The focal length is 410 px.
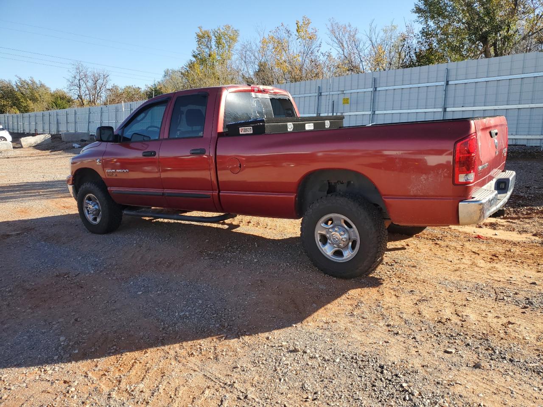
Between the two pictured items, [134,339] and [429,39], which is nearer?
[134,339]

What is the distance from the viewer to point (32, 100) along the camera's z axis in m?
60.4

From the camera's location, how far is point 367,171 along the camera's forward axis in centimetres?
385

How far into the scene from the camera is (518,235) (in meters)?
5.64

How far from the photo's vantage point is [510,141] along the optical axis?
11789mm

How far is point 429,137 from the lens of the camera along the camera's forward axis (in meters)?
3.47

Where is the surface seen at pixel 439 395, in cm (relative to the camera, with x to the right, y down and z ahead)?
(100, 114, 242)

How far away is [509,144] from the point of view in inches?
471

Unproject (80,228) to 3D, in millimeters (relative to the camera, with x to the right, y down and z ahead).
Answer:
(-3175, 420, 6758)

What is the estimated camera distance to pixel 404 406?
2.34 meters

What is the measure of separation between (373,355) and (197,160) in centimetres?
316

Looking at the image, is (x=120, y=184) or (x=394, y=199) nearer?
(x=394, y=199)

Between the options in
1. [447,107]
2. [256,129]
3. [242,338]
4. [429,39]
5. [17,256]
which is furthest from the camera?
[429,39]

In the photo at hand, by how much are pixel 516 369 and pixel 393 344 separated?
2.56 ft

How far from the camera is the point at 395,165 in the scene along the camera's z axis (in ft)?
12.0

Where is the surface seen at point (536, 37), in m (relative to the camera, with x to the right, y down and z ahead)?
(12.41, -7.76, 19.02)

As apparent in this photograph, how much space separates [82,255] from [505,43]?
20.8 m

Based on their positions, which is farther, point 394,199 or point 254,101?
point 254,101

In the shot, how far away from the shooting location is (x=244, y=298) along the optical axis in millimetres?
3910

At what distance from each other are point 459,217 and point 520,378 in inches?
54.0

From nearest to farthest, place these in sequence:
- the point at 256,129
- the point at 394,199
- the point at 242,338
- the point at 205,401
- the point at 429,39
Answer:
1. the point at 205,401
2. the point at 242,338
3. the point at 394,199
4. the point at 256,129
5. the point at 429,39

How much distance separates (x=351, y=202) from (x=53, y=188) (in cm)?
999

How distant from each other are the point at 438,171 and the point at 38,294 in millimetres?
4066
